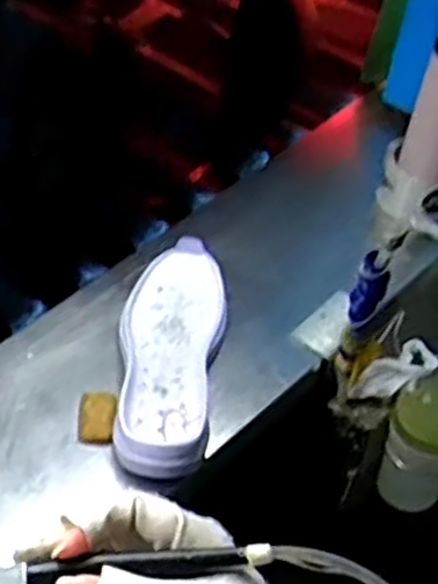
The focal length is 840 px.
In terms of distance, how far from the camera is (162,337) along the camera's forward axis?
2.675 ft

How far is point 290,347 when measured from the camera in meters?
0.838

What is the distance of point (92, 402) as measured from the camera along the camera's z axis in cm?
75.8

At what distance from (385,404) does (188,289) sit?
9.10 inches

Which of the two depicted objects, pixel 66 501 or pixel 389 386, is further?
pixel 389 386

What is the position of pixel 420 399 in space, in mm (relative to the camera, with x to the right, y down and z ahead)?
(197, 108, 850)

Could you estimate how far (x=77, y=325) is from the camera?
844 mm

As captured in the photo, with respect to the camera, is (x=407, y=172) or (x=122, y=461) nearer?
(x=122, y=461)

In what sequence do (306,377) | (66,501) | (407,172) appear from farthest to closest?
(407,172), (306,377), (66,501)

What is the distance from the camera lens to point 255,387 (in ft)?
2.602

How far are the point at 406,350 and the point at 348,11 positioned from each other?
0.707 metres

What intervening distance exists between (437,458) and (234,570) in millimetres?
496

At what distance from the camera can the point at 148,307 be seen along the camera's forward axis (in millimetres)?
838

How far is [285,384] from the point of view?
797 millimetres

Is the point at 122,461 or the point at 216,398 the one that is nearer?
the point at 122,461

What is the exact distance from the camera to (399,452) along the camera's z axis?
852 mm

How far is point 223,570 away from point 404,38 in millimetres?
843

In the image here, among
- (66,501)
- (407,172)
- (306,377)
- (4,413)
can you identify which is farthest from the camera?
(407,172)

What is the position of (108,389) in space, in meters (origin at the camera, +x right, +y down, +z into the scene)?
(-0.104, 0.092, 0.777)

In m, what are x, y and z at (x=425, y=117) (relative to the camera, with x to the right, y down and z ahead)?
(0.207, -0.173, 0.920)

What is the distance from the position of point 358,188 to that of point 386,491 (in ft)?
1.176

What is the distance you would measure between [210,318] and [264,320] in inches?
2.70

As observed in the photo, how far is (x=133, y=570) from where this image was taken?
0.366m
